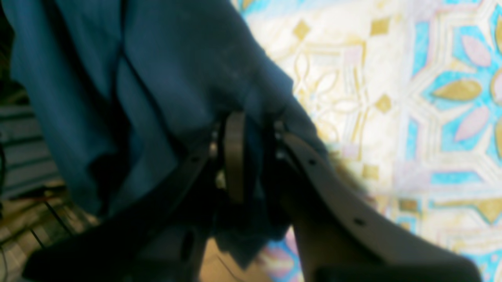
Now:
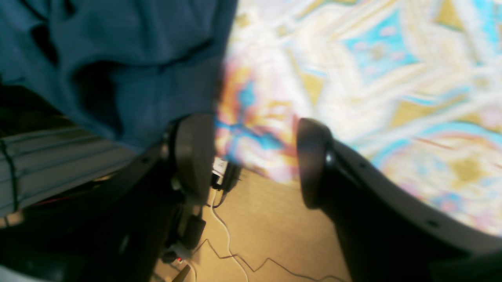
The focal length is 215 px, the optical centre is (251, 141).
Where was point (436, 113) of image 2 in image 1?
out of view
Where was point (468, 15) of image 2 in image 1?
out of view
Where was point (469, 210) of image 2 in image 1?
out of view
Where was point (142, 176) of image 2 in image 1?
on the gripper
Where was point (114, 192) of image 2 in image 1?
on the gripper
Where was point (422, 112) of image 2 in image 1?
out of view
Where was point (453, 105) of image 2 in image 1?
out of view
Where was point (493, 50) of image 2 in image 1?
out of view
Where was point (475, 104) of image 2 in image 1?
out of view
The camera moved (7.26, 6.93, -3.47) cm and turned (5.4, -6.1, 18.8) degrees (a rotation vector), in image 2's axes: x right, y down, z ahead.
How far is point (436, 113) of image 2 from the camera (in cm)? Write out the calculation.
Same point in image 1: out of view, so can't triangulate
Depth by eye ≈ 10.9 cm
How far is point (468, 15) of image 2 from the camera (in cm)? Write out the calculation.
Same point in image 1: out of view, so can't triangulate
Depth by eye ≈ 9.7 cm
